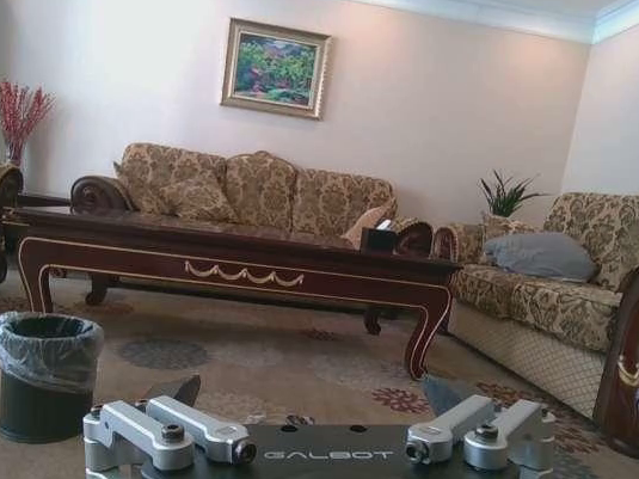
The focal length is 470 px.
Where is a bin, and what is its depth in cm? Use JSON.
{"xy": [42, 374], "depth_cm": 109.7}
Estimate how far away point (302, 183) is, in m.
3.543
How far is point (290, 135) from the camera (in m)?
3.761
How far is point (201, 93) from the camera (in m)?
3.640
